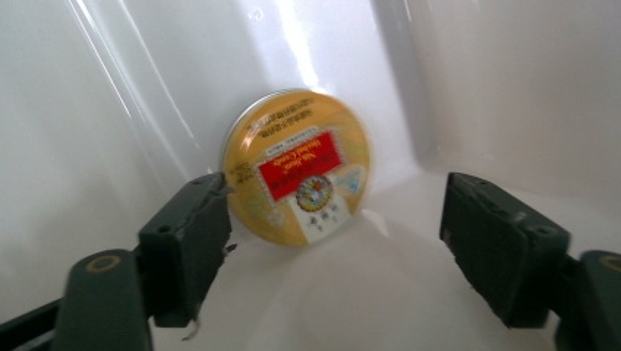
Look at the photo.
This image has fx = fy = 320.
Query: Report the point-to-point distance between pixel (87, 291) and the round yellow tin at (300, 165). Answer in a sentence.
Result: Going straight from pixel (87, 291) to the round yellow tin at (300, 165) covers 11.5 centimetres.
Query: What depth would a depth sensor at the camera report for pixel (380, 73)? Answer in a sentence.
Result: Along the camera's viewing axis, pixel (380, 73) is 17.1 centimetres out.
Query: How far away does the round yellow tin at (300, 165) sit from the point where this was shot? Answer in a sentence.
Result: The camera's distance to the round yellow tin at (300, 165) comes out to 16.3 centimetres.
Query: what depth is pixel (445, 25) at
Answer in a sentence.
Result: Pixel (445, 25) lies at roughly 17.2 centimetres from the camera.
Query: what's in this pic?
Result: A round yellow tin with a red label sits inside a glossy white bin, with the two dark fingers of a gripper open in front of it.
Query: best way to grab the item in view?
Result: Close the fingers on opposite sides of its round rim, keeping clear of the bin walls.
